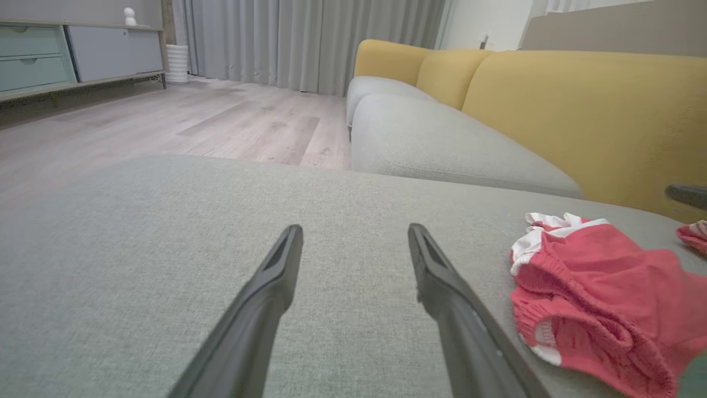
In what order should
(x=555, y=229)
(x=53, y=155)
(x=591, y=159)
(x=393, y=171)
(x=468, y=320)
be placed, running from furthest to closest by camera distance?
(x=53, y=155) > (x=591, y=159) > (x=393, y=171) > (x=555, y=229) > (x=468, y=320)

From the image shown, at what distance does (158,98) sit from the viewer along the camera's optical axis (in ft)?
7.09

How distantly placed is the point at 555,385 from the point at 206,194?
35.1 cm

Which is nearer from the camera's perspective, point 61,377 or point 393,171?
point 61,377

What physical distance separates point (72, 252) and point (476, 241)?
1.185ft

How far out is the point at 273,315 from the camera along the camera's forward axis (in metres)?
0.07

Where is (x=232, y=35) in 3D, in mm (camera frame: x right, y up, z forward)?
(-1453, 2101, 3157)

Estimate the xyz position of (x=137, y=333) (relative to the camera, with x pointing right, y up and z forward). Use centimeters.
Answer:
(-13.2, -7.5, 15.9)

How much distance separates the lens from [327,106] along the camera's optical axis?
2773 mm

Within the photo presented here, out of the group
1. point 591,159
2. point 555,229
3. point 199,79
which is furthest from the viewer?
point 199,79

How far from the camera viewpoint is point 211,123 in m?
1.76

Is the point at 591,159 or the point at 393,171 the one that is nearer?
the point at 393,171

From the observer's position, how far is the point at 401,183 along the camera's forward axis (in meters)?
0.41

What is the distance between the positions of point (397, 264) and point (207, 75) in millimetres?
4057

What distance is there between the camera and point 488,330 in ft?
0.20

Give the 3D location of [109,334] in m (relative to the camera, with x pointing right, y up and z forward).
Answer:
(-0.148, -0.075, 0.156)

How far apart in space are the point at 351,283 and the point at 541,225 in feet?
0.82

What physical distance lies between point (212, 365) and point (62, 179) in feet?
4.54

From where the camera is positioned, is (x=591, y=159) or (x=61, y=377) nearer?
(x=61, y=377)

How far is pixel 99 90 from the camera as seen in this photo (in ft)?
6.91

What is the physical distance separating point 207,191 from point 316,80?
11.638ft

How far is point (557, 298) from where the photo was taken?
0.20 m

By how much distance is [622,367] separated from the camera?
16.4 cm
